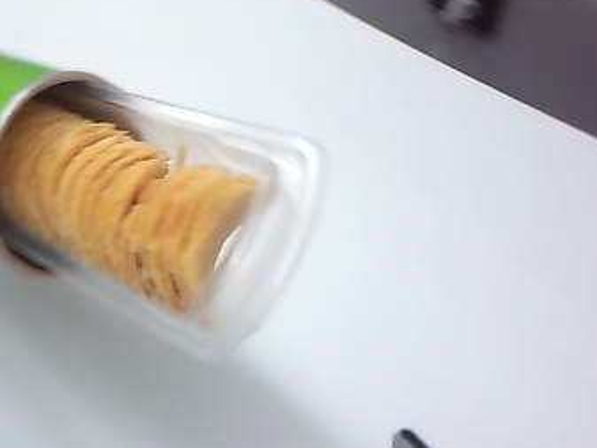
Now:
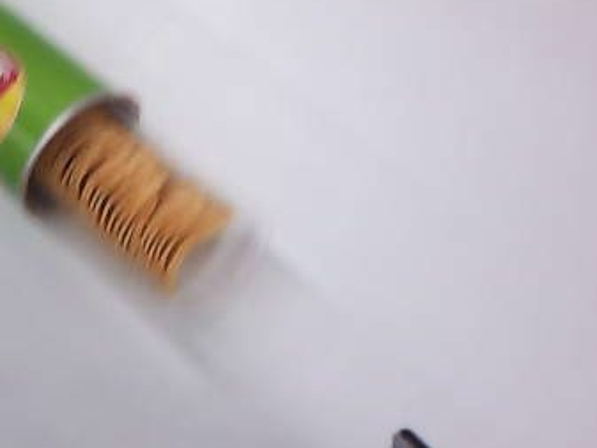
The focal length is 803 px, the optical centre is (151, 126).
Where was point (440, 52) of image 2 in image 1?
[397, 310]
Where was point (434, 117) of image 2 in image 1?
[392, 377]
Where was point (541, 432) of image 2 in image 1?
out of view
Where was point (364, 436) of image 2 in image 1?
out of view
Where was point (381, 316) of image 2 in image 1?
out of view
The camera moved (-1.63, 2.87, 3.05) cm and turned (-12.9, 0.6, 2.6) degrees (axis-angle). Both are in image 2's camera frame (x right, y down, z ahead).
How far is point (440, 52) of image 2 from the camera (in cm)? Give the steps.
In image 1: (397, 310)
Lens distortion: small
Corrected for the turn = (397, 310) rotated by (12.9, -0.6, -2.6) degrees = (386, 115)
Parallax in y = 115 − 52 = 63 px
Pixels from centre = 115 − 126 = -11 px
Depth = (focal length × move down − pixels from centre × move ahead) ÷ parallax = (803 × 2.87 − (-11) × 3.05) ÷ 63 = (2304.61 − (-33.55)) ÷ 63 = 2338.16 ÷ 63 = 37.1 cm
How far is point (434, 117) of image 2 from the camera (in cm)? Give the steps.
In image 1: (392, 377)
Lens distortion: small
Corrected for the turn = (392, 377) rotated by (12.9, -0.6, -2.6) degrees = (380, 178)
Parallax in y = 178 − 117 = 61 px
Pixels from centre = 178 − 126 = 52 px
Depth = (focal length × move down − pixels from centre × move ahead) ÷ parallax = (803 × 2.87 − 52 × 3.05) ÷ 61 = (2304.61 − 158.6) ÷ 61 = 2146.01 ÷ 61 = 35.2 cm
